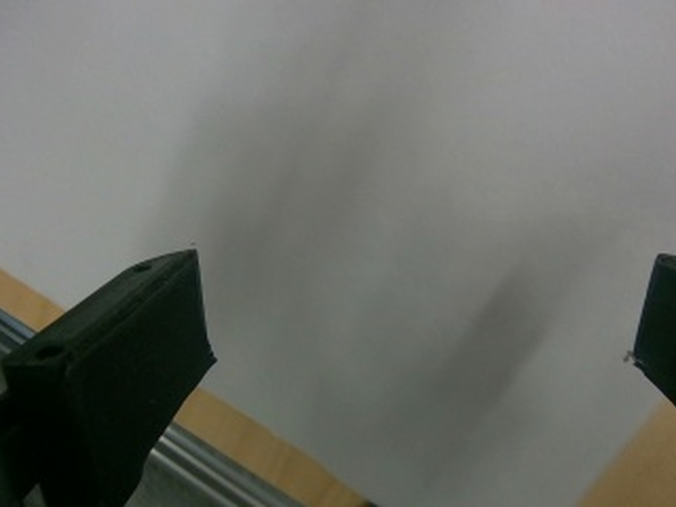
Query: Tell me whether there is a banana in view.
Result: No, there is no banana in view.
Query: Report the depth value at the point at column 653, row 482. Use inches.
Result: 5.0 inches.
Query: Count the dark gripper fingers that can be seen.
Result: Two dark gripper fingers can be seen.
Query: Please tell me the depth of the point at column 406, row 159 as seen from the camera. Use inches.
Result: 5.3 inches.
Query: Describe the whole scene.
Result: A plain, pale grey-white sheet-like surface fills most of the view, with soft shadows across it. Light brown, wood-like areas show at the lower left and lower right, with a grey metallic strip along the lower left. Dark gripper fingers come in from the left and right edges.
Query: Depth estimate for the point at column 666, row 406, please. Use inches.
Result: 4.8 inches.
